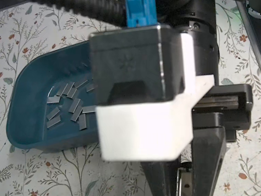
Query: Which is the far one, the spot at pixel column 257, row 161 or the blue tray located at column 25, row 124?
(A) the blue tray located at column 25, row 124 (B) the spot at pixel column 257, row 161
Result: A
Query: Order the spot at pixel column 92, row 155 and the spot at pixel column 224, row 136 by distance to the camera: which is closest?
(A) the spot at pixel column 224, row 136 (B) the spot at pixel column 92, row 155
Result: A
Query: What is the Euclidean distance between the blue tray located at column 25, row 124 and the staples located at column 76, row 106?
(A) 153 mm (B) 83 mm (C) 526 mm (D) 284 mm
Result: B
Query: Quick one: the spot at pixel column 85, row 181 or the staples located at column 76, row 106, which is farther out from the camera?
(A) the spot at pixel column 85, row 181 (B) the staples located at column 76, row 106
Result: B
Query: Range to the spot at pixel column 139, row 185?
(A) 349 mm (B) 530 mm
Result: A
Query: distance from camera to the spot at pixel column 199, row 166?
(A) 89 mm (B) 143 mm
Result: B
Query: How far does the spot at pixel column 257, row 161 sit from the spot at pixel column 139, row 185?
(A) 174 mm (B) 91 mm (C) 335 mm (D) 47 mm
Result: A
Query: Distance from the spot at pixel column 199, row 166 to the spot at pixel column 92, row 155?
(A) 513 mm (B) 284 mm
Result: B
